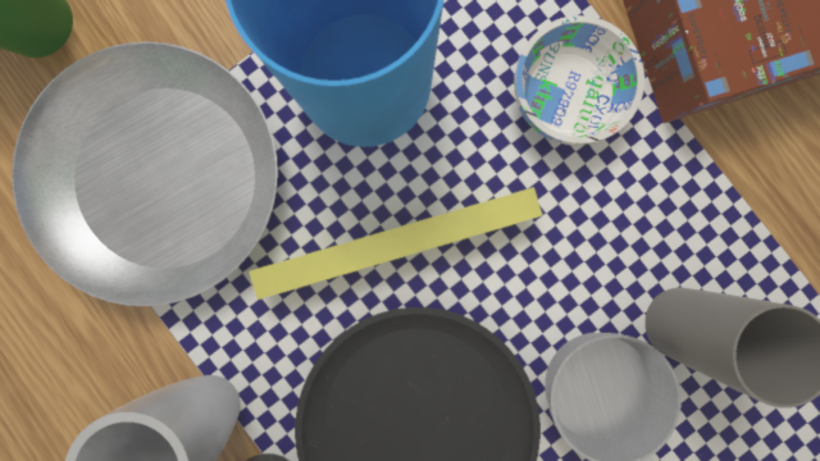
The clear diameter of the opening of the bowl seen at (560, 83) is 8 cm.
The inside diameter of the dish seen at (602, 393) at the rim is 8 cm.
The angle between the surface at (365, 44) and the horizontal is 0°.
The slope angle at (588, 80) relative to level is 0°.
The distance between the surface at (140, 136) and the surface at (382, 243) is 19 cm.
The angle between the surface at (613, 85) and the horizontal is 47°.
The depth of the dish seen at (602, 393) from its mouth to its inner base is 2 cm.
